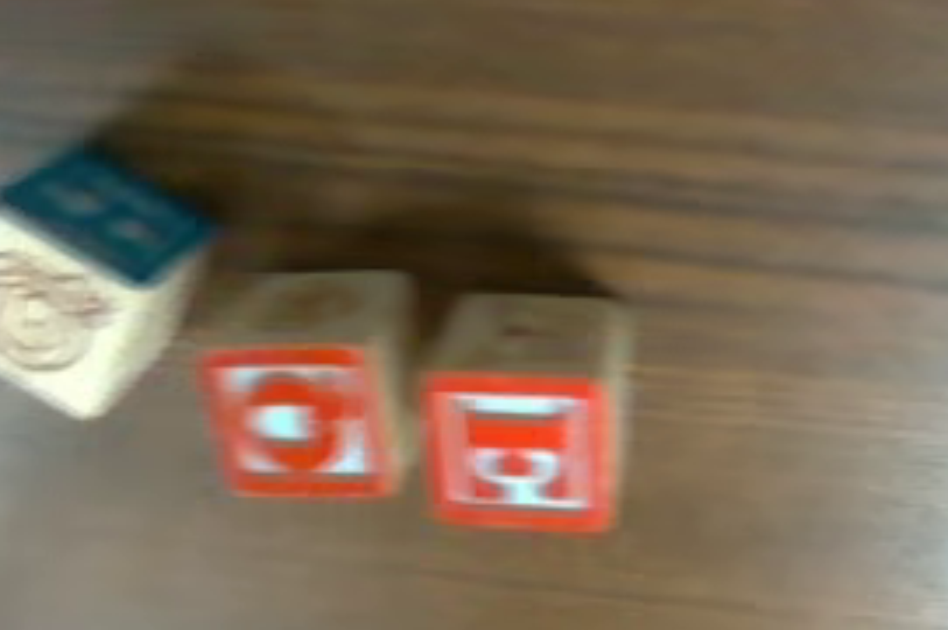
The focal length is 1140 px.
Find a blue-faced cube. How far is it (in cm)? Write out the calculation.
Pixel: (85, 250)
Edge pixels: (15, 384), (131, 176)
Apparent span = √((131 - 15)² + (384 - 176)²) = 238 px
Real span ≈ 4.2 cm
Distance from the camera = focal length · real span / apparent span = 1140 · 4.2 / 238 = 20.1 cm
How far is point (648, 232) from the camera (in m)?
0.199
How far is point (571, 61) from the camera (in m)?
0.187
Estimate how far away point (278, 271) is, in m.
0.215
